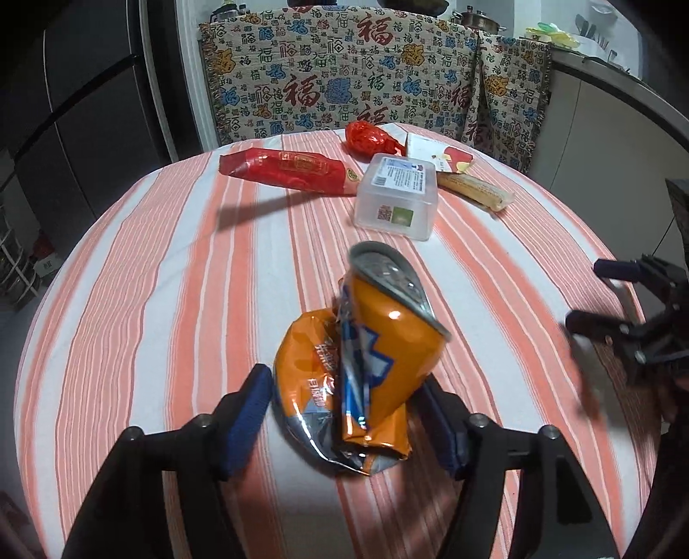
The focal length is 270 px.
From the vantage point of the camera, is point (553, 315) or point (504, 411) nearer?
point (504, 411)

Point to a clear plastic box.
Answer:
(396, 194)

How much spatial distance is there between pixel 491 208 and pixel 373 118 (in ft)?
2.47

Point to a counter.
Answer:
[603, 108]

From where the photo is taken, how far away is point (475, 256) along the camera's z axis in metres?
0.17

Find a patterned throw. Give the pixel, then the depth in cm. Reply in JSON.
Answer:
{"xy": [345, 78], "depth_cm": 61.0}

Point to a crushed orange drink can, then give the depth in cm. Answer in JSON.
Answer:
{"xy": [366, 366], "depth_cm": 8.1}

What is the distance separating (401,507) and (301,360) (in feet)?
0.25

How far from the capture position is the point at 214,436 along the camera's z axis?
68 mm

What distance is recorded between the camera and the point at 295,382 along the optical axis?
0.10m

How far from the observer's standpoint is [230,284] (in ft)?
0.51

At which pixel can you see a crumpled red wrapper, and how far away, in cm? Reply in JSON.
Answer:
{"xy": [370, 138], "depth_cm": 25.4}

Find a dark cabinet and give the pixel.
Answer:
[86,108]

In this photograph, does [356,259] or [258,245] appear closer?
[356,259]

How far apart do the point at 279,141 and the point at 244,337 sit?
11.77 inches

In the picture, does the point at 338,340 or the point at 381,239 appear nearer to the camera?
the point at 338,340

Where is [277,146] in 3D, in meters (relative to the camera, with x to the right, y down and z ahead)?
(-0.081, -0.200, 0.298)

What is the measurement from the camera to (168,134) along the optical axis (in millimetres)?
559

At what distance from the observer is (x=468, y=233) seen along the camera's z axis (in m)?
0.19

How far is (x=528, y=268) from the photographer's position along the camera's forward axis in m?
0.17

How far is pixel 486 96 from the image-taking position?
0.61 metres

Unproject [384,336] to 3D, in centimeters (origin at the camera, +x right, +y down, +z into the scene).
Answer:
(1.3, 1.1, 7.7)

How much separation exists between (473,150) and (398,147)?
0.15 meters
